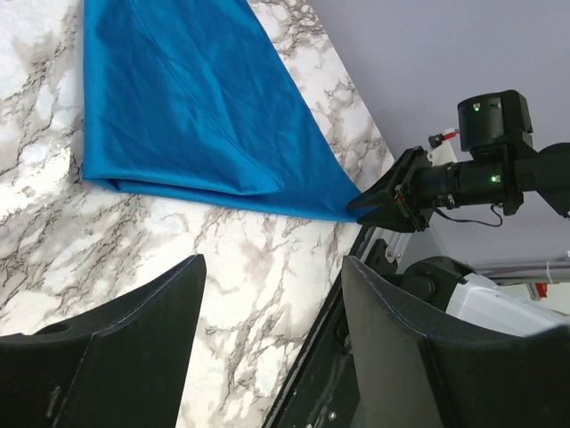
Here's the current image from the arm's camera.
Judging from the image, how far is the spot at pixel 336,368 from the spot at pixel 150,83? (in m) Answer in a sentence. The Euclidean distance from the spot at pixel 336,368 to the spot at pixel 150,83 measures 0.422 metres.
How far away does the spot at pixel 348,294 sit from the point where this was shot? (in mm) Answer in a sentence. Relative to the camera, the spot at pixel 348,294 sits at a depth of 135 millimetres.
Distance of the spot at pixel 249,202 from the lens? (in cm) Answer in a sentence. Seen from the camera, the spot at pixel 249,202 lies at a depth of 40.5 centimetres.
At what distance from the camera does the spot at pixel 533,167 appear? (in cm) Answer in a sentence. The camera sees the spot at pixel 533,167 at a depth of 36.0 centimetres.
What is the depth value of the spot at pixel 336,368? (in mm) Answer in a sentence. In camera coordinates, the spot at pixel 336,368 has a depth of 483 millimetres.
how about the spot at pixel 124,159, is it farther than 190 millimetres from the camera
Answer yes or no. Yes
